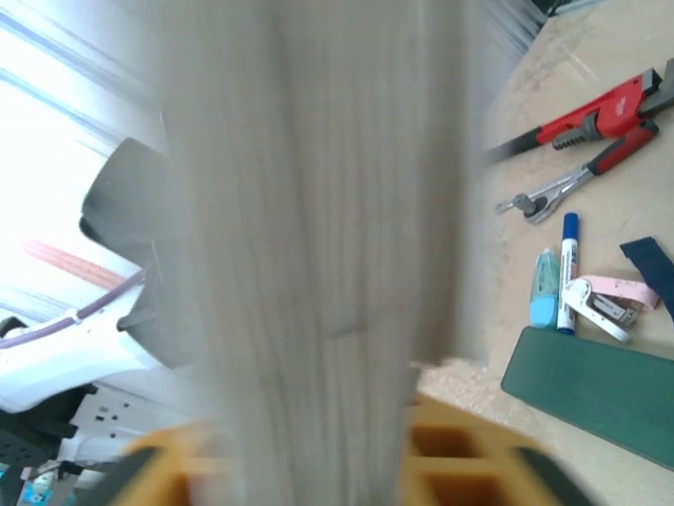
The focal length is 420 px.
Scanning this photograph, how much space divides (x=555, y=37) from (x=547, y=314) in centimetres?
48.0

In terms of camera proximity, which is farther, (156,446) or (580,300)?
(580,300)

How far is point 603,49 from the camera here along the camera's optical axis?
53.1 cm

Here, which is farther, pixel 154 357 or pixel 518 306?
pixel 518 306

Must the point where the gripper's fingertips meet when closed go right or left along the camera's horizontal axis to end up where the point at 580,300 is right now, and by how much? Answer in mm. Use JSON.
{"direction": "right", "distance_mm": 215}

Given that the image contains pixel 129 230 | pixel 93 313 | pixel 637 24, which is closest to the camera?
pixel 129 230

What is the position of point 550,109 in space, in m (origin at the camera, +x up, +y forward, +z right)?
(0.194, 0.566, 0.297)

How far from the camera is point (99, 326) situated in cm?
32.1

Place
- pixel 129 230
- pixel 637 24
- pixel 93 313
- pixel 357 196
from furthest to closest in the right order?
pixel 637 24, pixel 93 313, pixel 129 230, pixel 357 196

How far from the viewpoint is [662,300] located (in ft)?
1.060

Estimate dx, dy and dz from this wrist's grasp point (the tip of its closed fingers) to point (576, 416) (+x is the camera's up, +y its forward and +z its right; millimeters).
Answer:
(-99, 235, 193)

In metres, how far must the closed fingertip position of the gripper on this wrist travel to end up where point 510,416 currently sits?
0.364

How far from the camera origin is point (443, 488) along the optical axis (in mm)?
60

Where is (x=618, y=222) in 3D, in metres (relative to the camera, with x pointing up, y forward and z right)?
(0.026, 0.395, 0.273)

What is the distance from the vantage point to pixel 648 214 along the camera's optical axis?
37.4cm

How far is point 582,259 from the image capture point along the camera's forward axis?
41.0cm

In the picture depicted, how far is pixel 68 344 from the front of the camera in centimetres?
32.8

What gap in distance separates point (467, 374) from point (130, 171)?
0.396m

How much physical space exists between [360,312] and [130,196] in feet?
0.754

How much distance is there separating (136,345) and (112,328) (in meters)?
0.023

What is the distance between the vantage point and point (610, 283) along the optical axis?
0.351m

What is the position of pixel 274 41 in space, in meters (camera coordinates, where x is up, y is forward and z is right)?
(0.025, 0.050, -0.007)

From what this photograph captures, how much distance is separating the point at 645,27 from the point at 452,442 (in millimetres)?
621

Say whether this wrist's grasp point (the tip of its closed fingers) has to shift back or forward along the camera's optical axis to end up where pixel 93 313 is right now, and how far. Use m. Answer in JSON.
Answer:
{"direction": "forward", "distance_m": 0.247}

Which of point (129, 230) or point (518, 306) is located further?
point (518, 306)

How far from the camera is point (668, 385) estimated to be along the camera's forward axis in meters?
0.286
